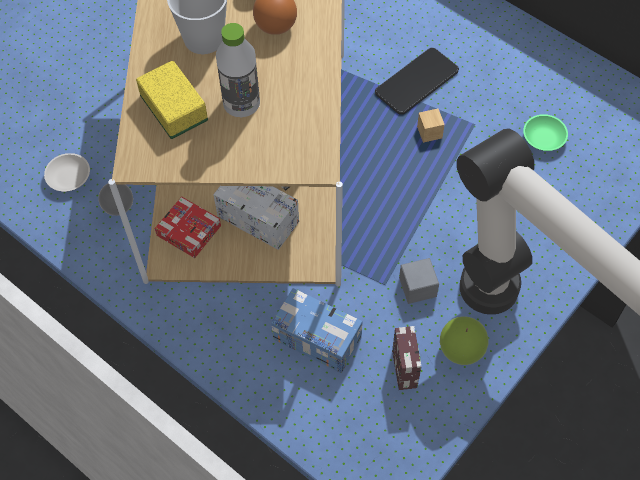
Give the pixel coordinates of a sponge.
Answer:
[172,99]

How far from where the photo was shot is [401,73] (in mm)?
1908

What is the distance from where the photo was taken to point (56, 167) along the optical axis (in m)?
1.816

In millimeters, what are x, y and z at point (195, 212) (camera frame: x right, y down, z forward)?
(-210, -46, 1737)

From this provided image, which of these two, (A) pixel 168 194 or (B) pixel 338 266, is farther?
(A) pixel 168 194

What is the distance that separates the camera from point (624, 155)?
71.83 inches

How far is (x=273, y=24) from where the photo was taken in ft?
5.015

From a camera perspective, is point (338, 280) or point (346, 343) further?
point (338, 280)

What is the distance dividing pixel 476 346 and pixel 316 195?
1.307ft

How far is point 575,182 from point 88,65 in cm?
92.0

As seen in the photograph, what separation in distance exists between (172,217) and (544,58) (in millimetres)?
761

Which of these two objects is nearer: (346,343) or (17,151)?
(346,343)

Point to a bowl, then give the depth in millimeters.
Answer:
[67,172], 1815 millimeters

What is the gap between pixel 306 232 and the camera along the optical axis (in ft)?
5.729

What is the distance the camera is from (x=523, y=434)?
8.091 feet

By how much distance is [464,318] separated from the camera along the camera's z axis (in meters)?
1.604

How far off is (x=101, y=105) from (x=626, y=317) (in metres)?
1.451

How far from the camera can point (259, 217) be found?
1.677m

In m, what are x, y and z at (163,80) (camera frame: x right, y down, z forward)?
(-0.225, -0.229, 1.481)
